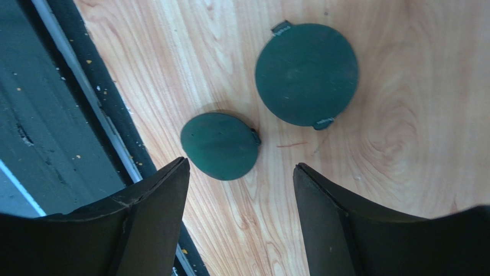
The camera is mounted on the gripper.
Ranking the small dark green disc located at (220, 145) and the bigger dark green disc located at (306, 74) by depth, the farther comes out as the small dark green disc.
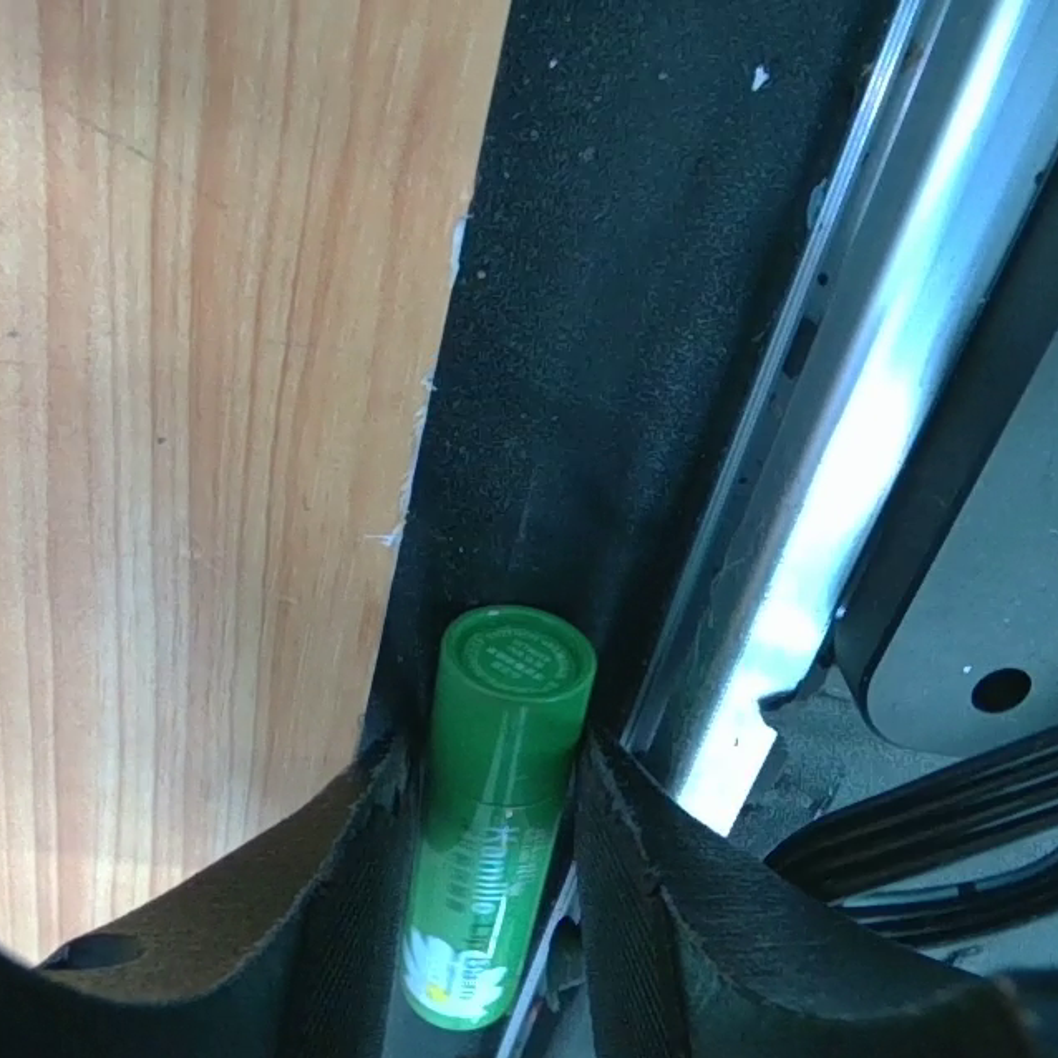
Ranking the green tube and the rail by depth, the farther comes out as the green tube.
